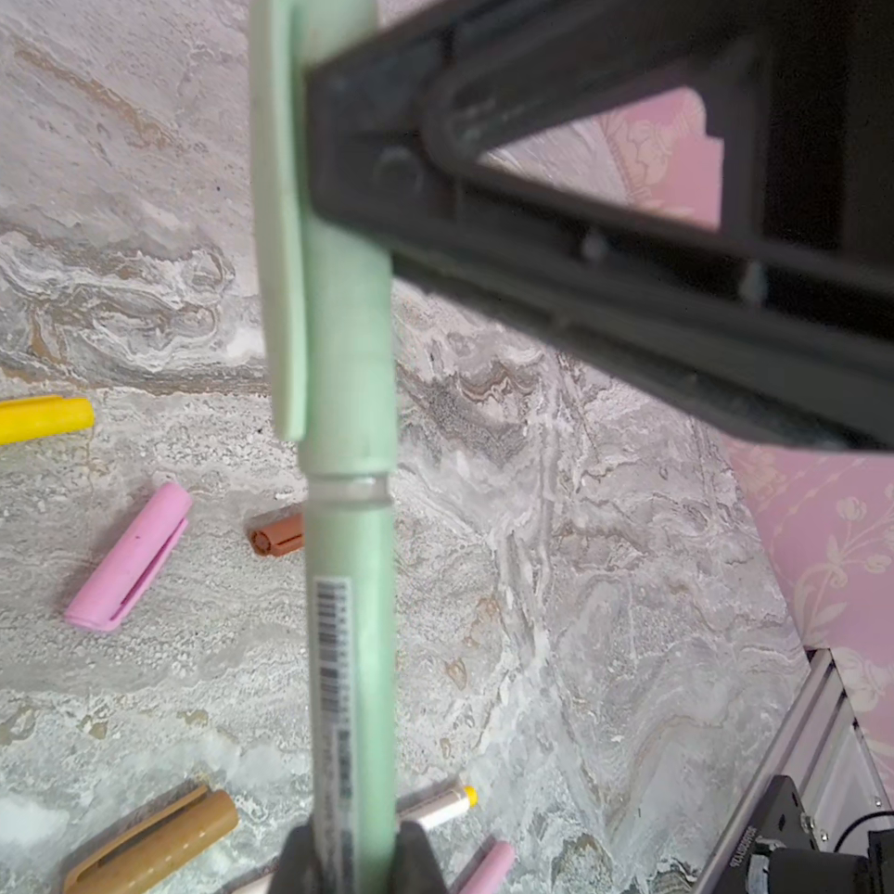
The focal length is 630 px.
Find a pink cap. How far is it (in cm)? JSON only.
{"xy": [130, 568], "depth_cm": 21.6}
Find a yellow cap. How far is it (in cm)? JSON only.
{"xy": [12, 421], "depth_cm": 20.5}
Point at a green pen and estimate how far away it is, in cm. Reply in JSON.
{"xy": [322, 270], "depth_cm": 7.3}
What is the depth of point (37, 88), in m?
0.254
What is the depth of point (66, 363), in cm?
23.2
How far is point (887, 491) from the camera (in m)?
0.582
